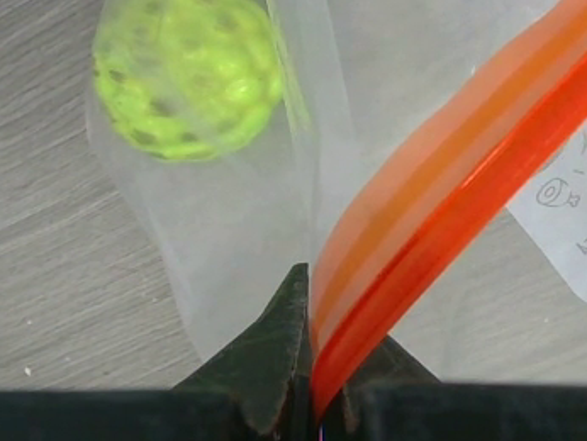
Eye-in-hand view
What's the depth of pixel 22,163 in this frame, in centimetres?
roughly 33cm
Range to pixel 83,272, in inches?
roughly 14in
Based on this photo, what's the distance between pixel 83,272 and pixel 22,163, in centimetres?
roughly 7cm
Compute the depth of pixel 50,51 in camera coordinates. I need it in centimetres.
roughly 31cm
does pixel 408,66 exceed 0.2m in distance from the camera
yes
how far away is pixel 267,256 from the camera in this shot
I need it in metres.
roughly 0.35m
